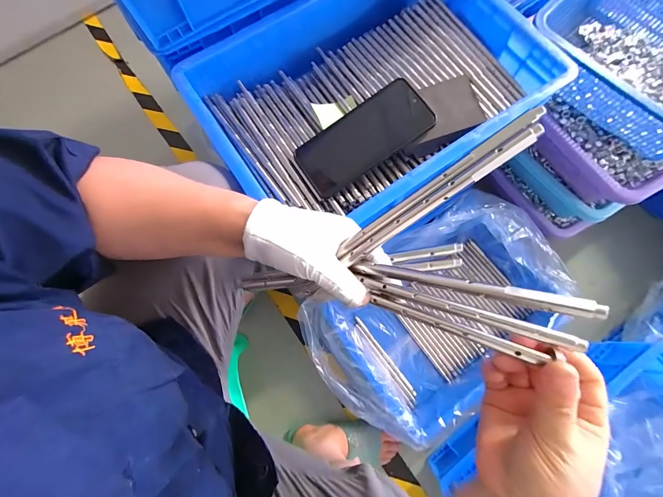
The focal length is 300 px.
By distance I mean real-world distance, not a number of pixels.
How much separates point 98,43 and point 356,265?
1250mm

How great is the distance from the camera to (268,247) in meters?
0.230

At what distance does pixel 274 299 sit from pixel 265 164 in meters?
0.412

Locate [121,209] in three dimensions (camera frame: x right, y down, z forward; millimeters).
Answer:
(-174, -32, 250)

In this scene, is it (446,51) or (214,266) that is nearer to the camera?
(214,266)

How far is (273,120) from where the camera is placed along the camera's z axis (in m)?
0.403

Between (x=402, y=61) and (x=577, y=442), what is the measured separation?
0.455m

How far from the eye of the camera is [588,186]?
519 mm

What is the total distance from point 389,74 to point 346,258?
315 millimetres

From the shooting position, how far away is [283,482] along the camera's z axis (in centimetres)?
33.8

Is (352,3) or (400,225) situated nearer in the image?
(400,225)

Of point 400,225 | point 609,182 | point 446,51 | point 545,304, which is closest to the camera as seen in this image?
point 545,304

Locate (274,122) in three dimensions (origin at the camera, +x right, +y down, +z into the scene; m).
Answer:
(-0.077, -0.169, 0.402)

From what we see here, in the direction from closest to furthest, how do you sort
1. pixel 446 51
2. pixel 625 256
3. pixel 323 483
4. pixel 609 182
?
pixel 323 483
pixel 446 51
pixel 609 182
pixel 625 256

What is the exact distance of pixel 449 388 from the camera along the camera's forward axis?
64.0 centimetres

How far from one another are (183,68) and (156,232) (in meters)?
0.254

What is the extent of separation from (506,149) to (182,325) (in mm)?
365

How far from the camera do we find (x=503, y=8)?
38.9 centimetres

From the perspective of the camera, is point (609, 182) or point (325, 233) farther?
point (609, 182)

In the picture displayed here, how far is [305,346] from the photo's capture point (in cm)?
70.6

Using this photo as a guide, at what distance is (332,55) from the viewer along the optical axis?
0.424 metres

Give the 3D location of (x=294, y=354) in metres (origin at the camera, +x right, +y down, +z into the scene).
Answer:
(-0.086, 0.245, 0.699)

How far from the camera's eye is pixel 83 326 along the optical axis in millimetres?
194
